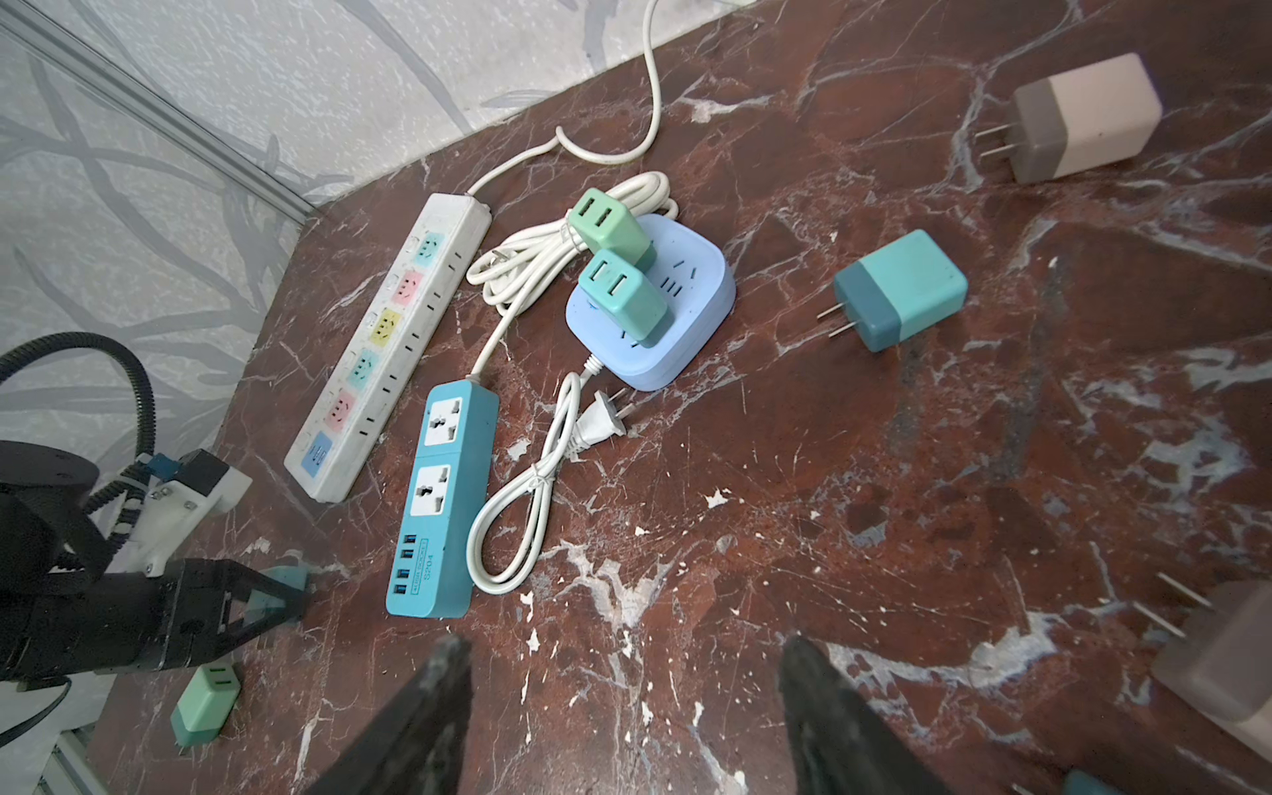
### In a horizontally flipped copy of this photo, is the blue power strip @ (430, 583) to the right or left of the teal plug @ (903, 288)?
Right

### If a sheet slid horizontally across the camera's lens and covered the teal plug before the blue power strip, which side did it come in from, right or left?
Right

